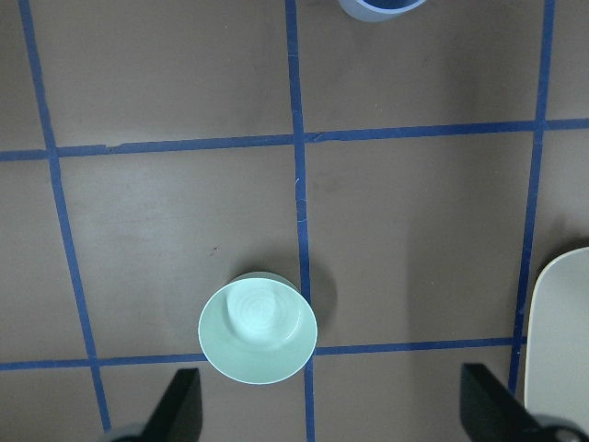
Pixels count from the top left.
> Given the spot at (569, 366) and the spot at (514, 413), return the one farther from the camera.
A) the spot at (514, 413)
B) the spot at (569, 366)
B
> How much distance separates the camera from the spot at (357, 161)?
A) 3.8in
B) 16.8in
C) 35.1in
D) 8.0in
B
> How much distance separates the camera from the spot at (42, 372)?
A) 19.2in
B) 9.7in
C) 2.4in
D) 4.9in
A
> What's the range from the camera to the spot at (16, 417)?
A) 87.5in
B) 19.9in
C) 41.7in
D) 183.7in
B
